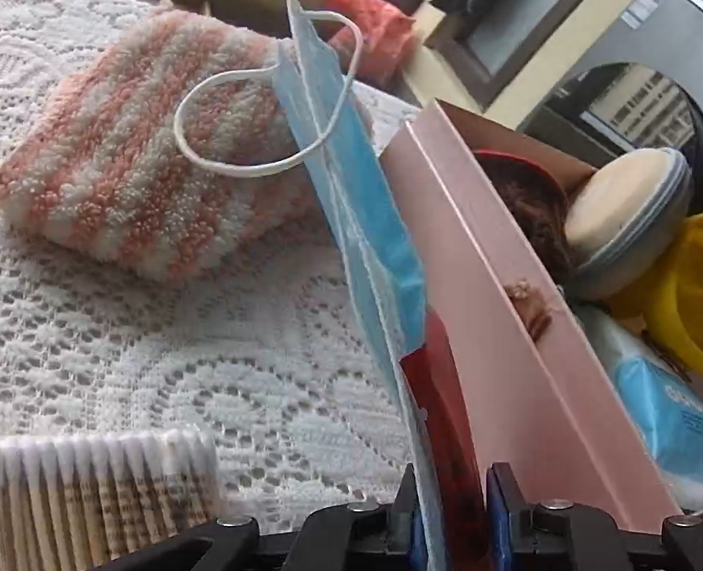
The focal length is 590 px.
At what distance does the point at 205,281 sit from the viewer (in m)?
0.198

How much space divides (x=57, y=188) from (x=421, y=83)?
68.48 inches

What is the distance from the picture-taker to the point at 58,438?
134mm

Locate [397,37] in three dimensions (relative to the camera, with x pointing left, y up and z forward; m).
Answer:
(-0.121, 0.789, 1.755)

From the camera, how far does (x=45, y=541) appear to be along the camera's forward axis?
0.114 m

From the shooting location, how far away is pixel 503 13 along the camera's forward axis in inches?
60.85

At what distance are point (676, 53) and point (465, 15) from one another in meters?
0.793

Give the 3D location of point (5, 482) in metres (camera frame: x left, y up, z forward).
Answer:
(0.086, -0.044, 0.119)

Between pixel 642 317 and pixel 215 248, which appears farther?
pixel 642 317

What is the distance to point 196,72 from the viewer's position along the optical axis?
0.191 metres

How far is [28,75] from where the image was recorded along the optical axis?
0.216 meters

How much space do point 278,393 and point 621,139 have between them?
3.490 feet

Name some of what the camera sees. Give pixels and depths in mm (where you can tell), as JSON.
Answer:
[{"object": "pink-and-white striped fluffy cloth", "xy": [161, 165], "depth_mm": 173}, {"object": "flat red packet", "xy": [453, 449]}]

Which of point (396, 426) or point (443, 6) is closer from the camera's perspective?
point (396, 426)

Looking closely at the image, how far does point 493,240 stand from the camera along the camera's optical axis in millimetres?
201

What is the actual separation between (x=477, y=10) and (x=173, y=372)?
1716 millimetres

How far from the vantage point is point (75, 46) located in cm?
24.4
